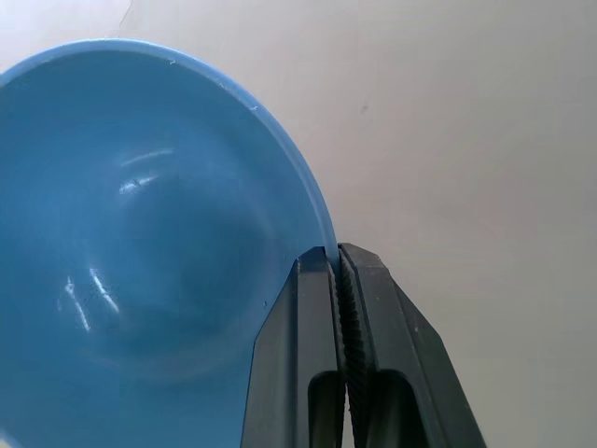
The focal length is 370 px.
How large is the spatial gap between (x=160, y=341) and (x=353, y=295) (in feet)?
0.321

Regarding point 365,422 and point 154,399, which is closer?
point 365,422

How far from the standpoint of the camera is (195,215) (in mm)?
131

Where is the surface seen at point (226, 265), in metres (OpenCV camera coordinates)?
(-0.026, 0.014, 0.131)

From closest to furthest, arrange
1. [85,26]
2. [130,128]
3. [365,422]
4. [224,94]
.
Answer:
1. [365,422]
2. [224,94]
3. [130,128]
4. [85,26]

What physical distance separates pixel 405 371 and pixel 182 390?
10.3 cm

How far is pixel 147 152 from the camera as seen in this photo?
12.9 centimetres

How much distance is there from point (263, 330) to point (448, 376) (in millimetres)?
32

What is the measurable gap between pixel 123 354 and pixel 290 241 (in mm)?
83

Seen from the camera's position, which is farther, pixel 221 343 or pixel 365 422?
pixel 221 343

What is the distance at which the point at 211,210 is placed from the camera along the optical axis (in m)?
0.129

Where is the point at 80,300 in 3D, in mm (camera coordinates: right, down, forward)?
(-84, 29, 141)

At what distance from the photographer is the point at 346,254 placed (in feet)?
0.278

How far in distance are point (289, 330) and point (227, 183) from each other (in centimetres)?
7.2

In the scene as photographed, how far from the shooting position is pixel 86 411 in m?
0.132

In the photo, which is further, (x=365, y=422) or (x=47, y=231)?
(x=47, y=231)

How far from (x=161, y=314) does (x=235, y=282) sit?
0.113ft

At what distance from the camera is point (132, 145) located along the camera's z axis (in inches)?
5.04

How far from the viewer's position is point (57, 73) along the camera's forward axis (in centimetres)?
9.6

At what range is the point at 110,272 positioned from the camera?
141 millimetres

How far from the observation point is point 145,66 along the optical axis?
0.303 ft

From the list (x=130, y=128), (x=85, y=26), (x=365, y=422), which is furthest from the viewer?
(x=85, y=26)

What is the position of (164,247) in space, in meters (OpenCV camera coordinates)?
(-0.050, 0.008, 0.137)
